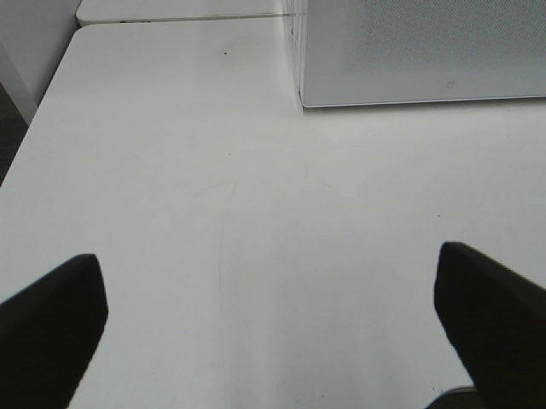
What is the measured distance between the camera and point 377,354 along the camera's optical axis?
349mm

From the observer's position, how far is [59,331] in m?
0.098

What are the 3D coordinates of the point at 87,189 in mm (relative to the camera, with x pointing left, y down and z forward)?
(203, 4, 468)

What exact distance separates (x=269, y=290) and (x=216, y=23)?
0.480 metres

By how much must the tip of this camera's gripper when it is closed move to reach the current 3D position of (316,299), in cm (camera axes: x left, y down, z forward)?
(-4.1, 7.1, 25.9)

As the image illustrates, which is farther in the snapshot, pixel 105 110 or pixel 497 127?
pixel 105 110

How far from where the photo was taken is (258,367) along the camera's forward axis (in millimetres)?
343

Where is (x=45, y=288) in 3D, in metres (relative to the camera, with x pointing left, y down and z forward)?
(0.051, 0.023, 0.096)

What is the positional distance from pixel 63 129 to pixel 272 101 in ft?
0.876

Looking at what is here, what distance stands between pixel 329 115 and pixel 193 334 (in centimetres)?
31.5

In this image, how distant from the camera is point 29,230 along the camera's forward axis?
0.434m

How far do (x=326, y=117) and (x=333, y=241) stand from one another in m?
0.187

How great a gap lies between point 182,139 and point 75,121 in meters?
0.146

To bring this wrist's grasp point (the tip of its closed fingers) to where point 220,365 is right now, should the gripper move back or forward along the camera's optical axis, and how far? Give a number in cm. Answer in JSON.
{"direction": "forward", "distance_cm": 22.4}

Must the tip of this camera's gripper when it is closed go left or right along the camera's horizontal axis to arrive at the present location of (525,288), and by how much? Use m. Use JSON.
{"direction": "right", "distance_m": 0.055}

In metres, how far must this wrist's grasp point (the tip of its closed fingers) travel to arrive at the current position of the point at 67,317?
0.052

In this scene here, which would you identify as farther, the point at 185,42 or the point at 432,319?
the point at 185,42

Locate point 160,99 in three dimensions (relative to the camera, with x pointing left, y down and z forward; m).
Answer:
(0.149, -0.117, 0.568)

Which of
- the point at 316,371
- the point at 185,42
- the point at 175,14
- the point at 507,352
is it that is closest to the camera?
the point at 507,352

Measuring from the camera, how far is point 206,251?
16.28 inches

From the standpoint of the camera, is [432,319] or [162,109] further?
[162,109]

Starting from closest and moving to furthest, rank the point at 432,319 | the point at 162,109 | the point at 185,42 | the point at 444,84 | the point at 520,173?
the point at 432,319 → the point at 520,173 → the point at 444,84 → the point at 162,109 → the point at 185,42

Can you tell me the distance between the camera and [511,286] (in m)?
0.092

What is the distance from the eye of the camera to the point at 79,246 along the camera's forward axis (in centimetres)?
42.0

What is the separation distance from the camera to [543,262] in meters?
0.400

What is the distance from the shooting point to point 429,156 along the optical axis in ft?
1.609

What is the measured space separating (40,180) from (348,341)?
1.224 ft
